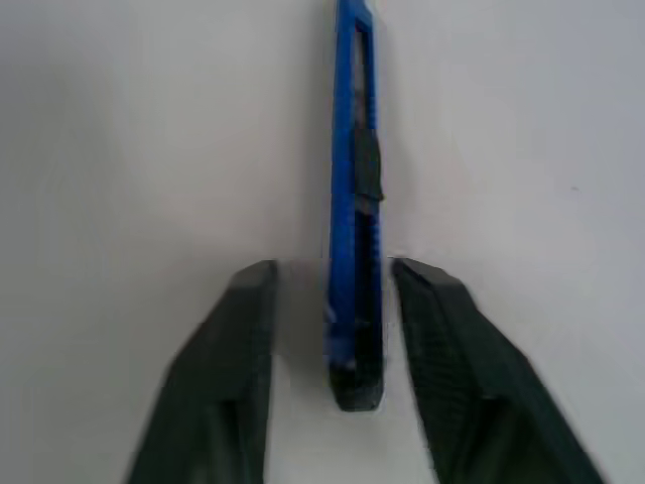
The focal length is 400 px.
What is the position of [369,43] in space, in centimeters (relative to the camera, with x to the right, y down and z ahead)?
(1.4, -5.5, 11.0)

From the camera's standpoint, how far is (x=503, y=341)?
6.6 cm

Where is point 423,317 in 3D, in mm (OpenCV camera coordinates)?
(21, 15, 78)

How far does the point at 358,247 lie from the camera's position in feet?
0.309

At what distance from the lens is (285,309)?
0.332 ft

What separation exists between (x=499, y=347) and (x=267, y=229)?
0.063 metres

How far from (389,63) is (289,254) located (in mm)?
68

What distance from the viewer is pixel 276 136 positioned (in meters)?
0.112

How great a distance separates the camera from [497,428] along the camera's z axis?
6.1 centimetres

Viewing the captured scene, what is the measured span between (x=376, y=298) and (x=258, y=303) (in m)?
0.031

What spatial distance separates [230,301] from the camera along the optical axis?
0.075 metres

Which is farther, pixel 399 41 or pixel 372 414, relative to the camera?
pixel 399 41

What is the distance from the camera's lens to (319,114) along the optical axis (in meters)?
0.116

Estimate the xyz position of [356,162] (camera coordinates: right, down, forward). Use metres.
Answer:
(0.009, -0.019, 0.093)

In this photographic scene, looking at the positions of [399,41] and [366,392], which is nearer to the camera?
[366,392]

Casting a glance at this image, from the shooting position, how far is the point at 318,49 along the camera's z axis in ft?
0.395

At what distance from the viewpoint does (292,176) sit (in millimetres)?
110

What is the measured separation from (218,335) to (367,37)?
0.295 feet

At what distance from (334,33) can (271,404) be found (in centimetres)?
10.7
